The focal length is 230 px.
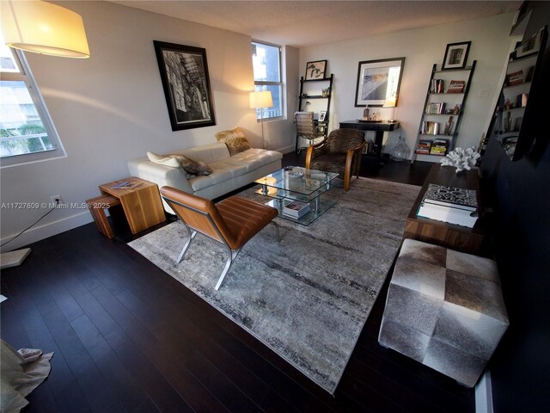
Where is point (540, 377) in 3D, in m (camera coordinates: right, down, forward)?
(0.83, 0.53, 0.70)

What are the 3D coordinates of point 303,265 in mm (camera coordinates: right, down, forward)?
(245, 501, 1915)

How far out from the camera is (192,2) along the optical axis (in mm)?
2590

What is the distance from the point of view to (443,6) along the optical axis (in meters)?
3.01

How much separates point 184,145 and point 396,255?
329 centimetres

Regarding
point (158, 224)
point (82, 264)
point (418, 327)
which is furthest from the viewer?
point (158, 224)

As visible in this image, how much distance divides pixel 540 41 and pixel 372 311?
1.68 metres

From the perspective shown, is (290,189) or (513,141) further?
(290,189)

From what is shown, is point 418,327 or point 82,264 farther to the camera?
point 82,264

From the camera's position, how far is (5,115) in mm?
2146

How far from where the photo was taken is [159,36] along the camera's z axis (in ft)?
9.74

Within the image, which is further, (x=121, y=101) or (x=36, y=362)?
(x=121, y=101)

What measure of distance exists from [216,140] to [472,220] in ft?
11.8

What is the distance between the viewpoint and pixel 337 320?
1.44 meters

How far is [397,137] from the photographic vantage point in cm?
478

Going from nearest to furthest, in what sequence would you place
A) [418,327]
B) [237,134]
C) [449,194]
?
[418,327] < [449,194] < [237,134]

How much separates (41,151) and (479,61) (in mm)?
6314

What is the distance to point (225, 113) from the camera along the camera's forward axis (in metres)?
4.05

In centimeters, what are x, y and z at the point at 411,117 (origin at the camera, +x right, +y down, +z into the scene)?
(274, -179, 453)

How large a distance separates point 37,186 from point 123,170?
820 millimetres

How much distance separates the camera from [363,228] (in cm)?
240

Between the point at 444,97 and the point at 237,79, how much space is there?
3832mm

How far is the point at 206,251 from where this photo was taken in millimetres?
2178
